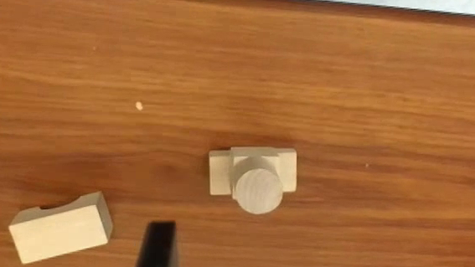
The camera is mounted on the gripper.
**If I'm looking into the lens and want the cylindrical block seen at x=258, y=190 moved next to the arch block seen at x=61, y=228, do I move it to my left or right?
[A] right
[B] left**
A

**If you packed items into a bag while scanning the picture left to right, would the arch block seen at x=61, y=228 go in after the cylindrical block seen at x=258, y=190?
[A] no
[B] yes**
A

